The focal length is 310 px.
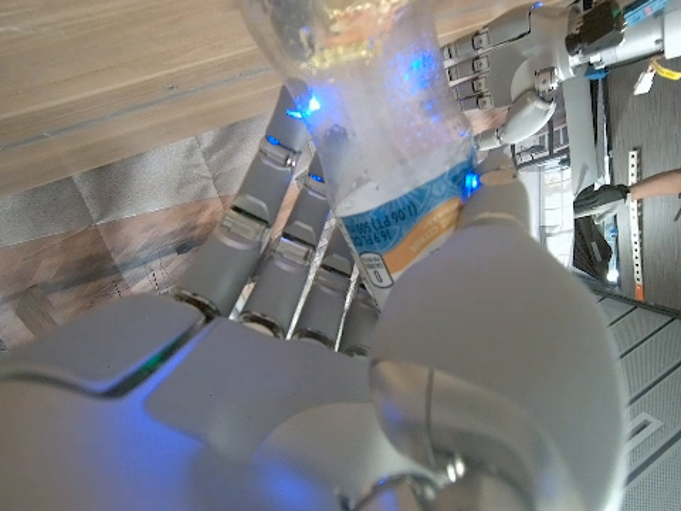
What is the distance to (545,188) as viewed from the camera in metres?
0.962

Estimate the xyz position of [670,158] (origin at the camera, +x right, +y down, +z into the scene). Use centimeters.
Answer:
(164.7, -44.8, 143.6)

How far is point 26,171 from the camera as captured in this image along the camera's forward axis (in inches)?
19.80

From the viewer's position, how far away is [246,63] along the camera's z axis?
1.267 ft

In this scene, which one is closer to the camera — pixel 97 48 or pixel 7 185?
pixel 97 48

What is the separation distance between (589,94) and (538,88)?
193.8cm

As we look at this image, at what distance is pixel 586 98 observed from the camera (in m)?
1.687

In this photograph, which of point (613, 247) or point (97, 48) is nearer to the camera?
point (97, 48)

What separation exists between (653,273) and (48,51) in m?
2.493

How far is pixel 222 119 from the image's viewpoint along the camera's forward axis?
618 mm

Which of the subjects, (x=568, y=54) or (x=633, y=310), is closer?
(x=568, y=54)

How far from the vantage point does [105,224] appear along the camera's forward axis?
0.651 m

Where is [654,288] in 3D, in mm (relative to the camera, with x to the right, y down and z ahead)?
(1864, 183, 1698)

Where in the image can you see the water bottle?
[375,128]

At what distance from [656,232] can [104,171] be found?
2.383 meters

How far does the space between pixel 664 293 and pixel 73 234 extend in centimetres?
259.6

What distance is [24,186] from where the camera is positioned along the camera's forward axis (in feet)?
1.931

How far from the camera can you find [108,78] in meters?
0.314
